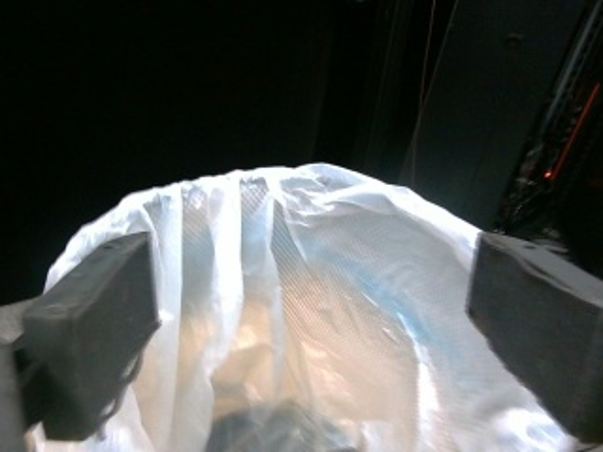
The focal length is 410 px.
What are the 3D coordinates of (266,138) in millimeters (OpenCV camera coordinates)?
(-118, -293, 1365)

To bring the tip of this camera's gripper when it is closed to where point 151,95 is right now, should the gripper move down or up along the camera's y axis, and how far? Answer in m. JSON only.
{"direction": "up", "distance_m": 0.352}

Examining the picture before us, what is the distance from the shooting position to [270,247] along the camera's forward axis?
30.1cm

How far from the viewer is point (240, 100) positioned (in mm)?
1230

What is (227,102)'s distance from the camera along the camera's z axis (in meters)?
1.205

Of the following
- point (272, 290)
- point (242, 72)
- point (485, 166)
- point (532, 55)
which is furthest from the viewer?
point (485, 166)

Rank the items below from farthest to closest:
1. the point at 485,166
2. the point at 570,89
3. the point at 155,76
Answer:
the point at 570,89, the point at 485,166, the point at 155,76

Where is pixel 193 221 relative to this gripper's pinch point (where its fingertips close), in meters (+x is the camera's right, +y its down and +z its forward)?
(-0.074, -0.010, 0.156)

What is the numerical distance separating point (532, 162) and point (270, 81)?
1292 millimetres

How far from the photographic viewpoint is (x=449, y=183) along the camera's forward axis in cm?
163.2

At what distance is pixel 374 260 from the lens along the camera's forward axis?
0.296 meters

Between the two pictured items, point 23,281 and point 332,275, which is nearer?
point 332,275

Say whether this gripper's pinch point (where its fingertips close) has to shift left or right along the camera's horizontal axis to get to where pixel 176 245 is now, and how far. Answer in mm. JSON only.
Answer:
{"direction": "left", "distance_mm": 82}

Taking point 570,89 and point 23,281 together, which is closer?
point 23,281

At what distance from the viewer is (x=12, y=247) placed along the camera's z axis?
1026mm

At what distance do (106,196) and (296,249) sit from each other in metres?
0.981

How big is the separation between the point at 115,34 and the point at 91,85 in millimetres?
133

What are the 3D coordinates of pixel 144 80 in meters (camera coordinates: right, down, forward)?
(-0.404, -0.375, 1.021)

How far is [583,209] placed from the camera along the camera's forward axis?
1.729 m

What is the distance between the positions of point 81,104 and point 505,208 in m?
1.749

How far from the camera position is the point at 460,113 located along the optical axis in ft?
4.854

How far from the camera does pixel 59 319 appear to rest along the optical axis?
61mm

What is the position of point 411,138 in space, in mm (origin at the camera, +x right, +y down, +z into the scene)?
(410, -329, 1565)

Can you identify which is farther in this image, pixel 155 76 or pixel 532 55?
pixel 532 55

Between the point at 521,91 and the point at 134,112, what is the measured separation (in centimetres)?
123.2

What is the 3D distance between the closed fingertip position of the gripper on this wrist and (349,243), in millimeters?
189

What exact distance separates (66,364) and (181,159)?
47.50 inches
